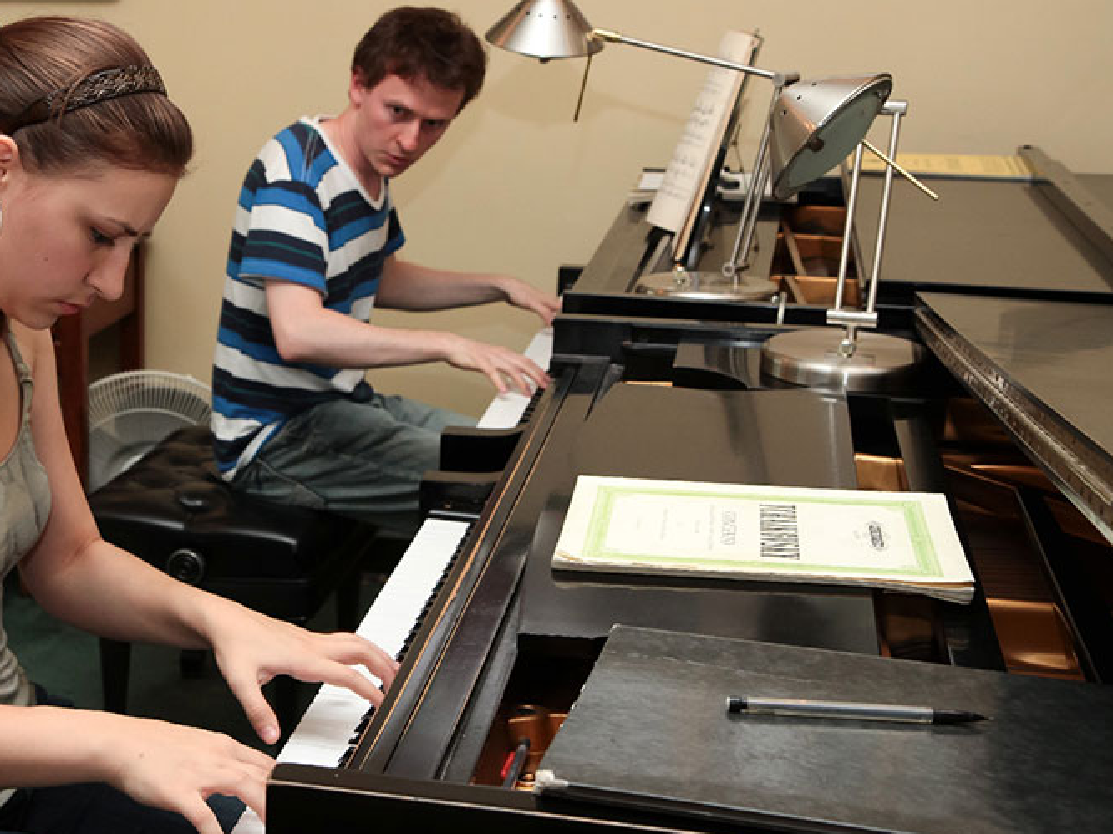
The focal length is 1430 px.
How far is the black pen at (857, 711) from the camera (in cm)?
86.8
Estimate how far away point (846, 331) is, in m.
1.70
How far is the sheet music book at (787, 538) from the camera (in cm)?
120.3
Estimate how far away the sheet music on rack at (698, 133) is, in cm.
236.3
